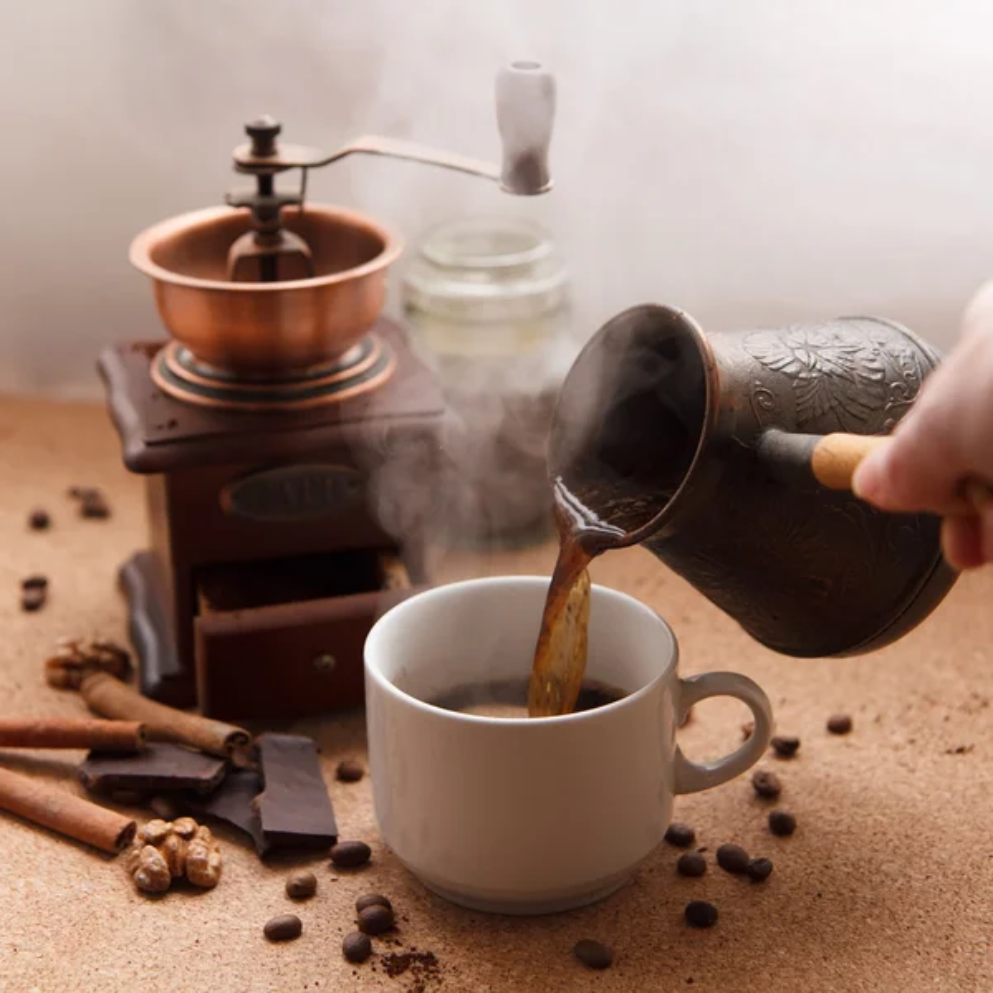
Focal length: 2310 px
At what distance from the camera does the white ceramic cup appear? 582 mm.
From this vantage point, how far off is point (452, 833)? 592 mm.
Does point (378, 68) appear deeper in the image than the turkish coffee pot? True or false? True.
Give the range difference of the glass jar near (494, 369) relative to the cinnamon stick near (161, 717). 121 mm.
Quick one: depth of point (278, 103)? 890 mm.
How far does the camera sit from the glass jar lid? 815 mm.
